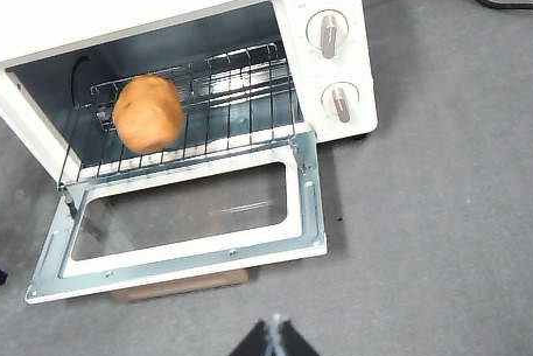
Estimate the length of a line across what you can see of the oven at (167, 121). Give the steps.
Actual size ≈ 35.7 cm
Endpoints: (26, 146), (371, 86)
Apparent size = √((371 − 26)² + (146 − 86)²) = 350 px
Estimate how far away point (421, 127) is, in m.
0.57
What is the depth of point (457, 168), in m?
0.53
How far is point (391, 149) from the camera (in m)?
0.57
